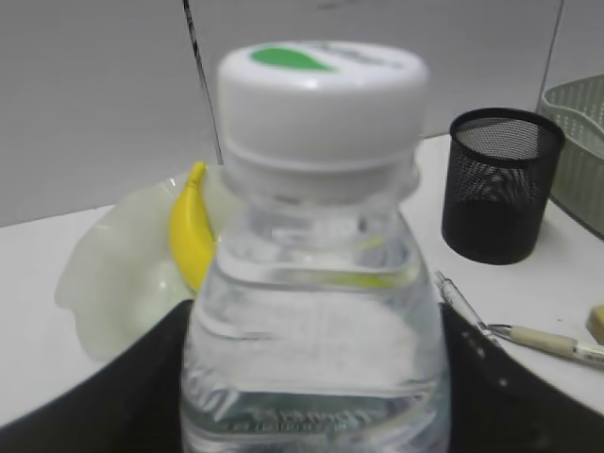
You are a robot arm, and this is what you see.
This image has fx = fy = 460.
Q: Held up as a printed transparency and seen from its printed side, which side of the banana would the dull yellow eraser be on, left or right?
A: Right
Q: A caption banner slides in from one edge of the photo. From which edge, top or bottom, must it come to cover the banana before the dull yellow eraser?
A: Top
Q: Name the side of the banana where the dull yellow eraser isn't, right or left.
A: Left
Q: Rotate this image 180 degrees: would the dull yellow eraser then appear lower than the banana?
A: No
